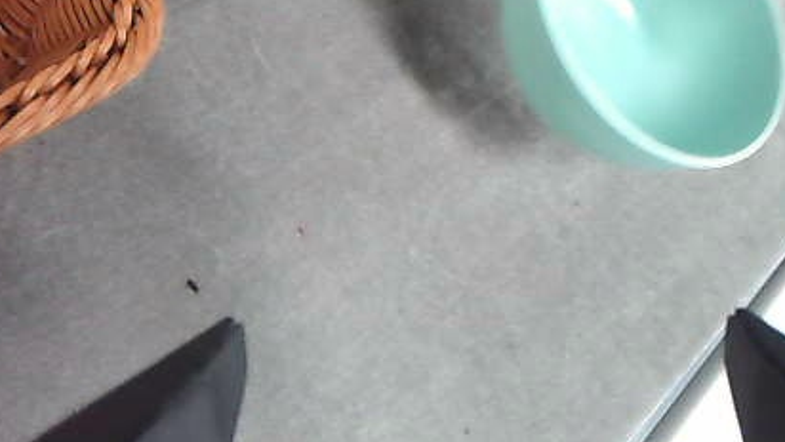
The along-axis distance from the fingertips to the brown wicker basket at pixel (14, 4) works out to 187 millimetres.
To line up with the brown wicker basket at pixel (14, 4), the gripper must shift left.
